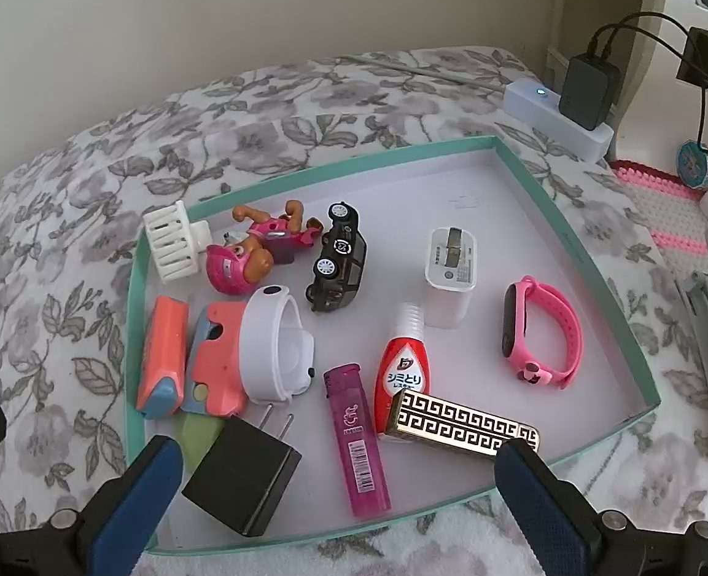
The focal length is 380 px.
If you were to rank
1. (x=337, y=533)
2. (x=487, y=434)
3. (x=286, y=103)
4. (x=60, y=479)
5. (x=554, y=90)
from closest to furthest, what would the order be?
(x=337, y=533) → (x=487, y=434) → (x=60, y=479) → (x=286, y=103) → (x=554, y=90)

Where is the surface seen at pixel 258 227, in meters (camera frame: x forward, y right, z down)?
(0.240, -0.062, -0.040)

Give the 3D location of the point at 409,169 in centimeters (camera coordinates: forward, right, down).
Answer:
(28.2, 4.4, -9.2)

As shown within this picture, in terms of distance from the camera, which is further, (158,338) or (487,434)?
(158,338)

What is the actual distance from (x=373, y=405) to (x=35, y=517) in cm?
26.6

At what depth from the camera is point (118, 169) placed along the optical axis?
0.345 metres

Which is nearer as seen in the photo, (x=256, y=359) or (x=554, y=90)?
(x=256, y=359)

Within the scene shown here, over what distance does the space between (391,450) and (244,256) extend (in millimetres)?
140

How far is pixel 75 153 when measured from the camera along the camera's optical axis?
1.397 feet

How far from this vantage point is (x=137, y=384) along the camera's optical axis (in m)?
0.194

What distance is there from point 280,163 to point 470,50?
33.6 cm

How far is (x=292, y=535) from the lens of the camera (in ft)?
0.525

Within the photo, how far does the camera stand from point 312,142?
332mm

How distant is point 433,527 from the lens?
0.520 ft

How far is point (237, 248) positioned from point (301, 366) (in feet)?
0.271

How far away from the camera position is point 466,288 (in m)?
0.183

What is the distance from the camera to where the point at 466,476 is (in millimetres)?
170
